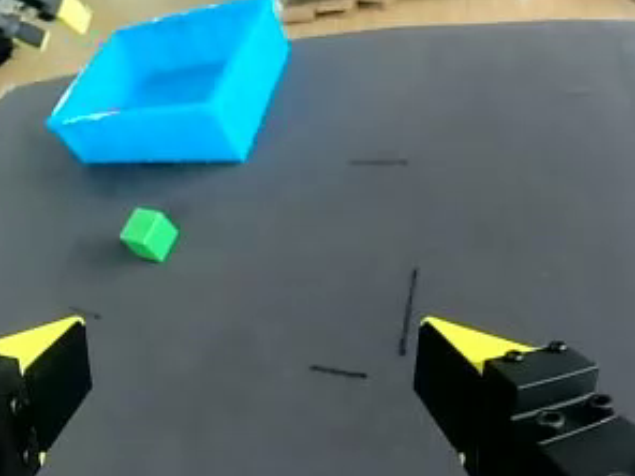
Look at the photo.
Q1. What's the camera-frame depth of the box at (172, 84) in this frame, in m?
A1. 0.500 m

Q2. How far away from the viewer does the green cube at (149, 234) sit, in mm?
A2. 342 mm

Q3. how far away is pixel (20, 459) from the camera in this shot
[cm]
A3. 6.7 cm

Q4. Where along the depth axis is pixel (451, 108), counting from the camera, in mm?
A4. 355 mm

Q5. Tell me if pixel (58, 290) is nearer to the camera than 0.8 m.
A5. yes

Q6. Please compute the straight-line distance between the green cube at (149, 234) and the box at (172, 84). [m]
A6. 0.243 m

